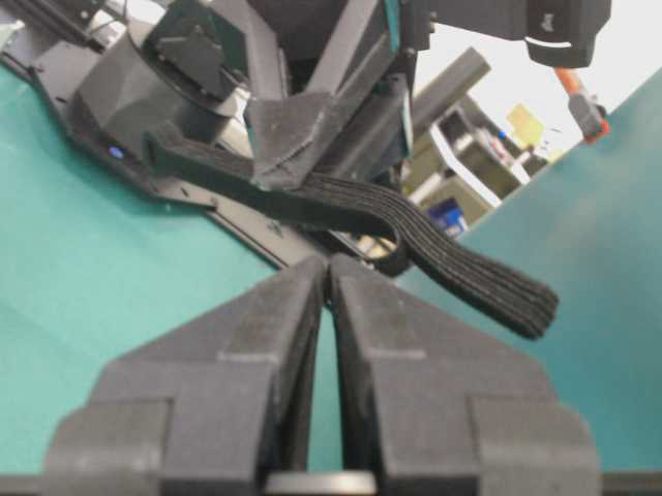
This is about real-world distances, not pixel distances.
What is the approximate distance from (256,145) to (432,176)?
6.971ft

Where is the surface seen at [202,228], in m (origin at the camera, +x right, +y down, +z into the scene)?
(-0.122, -0.028, 0.657)

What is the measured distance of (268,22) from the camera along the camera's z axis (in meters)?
0.184

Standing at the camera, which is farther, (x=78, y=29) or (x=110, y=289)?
(x=78, y=29)

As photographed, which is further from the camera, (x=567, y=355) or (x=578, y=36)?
(x=567, y=355)

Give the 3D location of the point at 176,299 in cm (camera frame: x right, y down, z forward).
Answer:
(-12.2, 3.3, 54.3)

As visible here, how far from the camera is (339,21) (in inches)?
6.59

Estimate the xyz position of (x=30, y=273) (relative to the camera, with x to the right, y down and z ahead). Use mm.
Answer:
(-193, 10, 438)

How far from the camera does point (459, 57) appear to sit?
7.323 ft

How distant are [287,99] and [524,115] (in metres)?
2.376

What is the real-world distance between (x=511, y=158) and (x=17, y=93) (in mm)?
1925

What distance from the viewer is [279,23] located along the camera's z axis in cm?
18.4

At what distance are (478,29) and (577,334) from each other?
15.78 inches

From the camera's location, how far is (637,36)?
7.295ft

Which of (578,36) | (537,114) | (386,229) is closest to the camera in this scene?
(386,229)

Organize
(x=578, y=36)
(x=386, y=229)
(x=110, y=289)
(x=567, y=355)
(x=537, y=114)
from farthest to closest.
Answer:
(x=537, y=114)
(x=567, y=355)
(x=110, y=289)
(x=578, y=36)
(x=386, y=229)

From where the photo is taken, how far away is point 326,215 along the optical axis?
0.144m

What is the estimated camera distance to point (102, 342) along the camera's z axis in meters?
0.444

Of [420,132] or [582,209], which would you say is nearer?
[582,209]

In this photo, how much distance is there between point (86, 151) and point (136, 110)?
54mm

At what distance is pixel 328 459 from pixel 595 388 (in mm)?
227

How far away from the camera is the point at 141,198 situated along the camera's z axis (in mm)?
608

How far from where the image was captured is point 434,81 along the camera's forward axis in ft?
7.390
